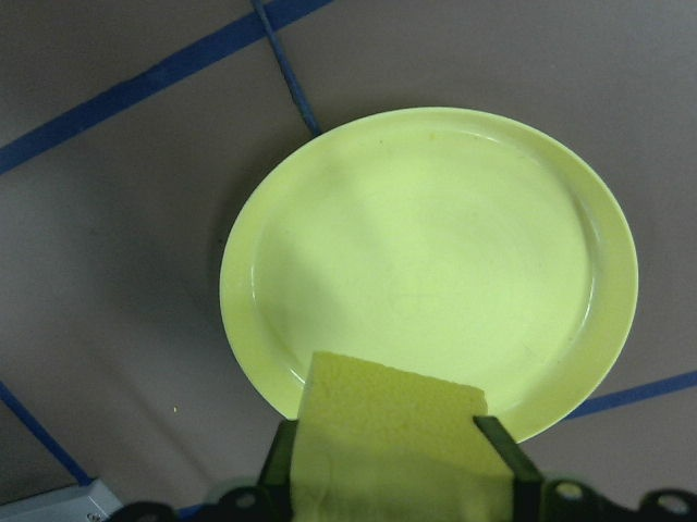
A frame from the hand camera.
> is the surface at [399, 288] closer than 20cm to the camera
No
> distance camera the yellow plate at pixel [437, 262]
27.2cm
> Could you figure out which of the surface at [143, 377] and the surface at [590, 41] is farther away?
The surface at [143, 377]
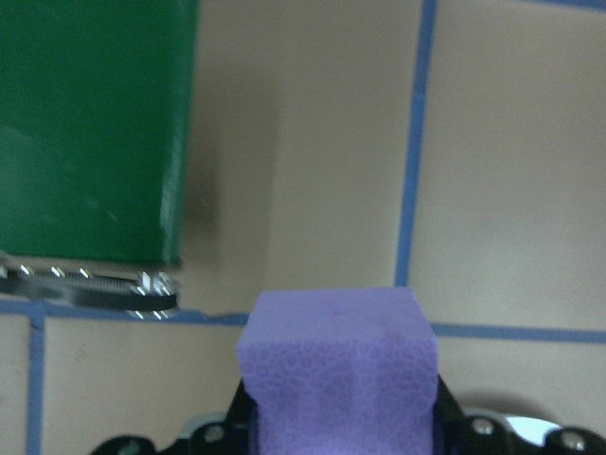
> is the purple block at pixel [340, 364] closer than 9cm to the camera
No
> distance camera the surface at [86, 372]
29.6cm
> Could you figure out which of the surface at [148, 339] and the surface at [363, 381] is farther away?
The surface at [148, 339]
